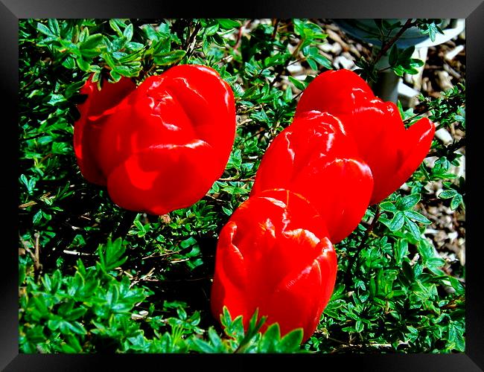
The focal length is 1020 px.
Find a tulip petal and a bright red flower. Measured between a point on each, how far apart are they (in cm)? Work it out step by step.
Tulip petal: at (274, 262), depth ≈ 44.8 cm
Bright red flower: at (156, 138), depth ≈ 46.5 cm
Offset in the image plane ≈ 7.7 cm
Depth offset = 46.5 - 44.8 = 1.7 cm
Distance = √(offset in the image plane² + depth offset²) = √(7.7² + 1.7²) = 7.9 cm
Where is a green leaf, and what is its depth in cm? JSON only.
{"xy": [169, 57], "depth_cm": 51.5}
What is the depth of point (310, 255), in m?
0.45
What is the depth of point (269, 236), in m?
0.45
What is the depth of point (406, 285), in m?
0.54
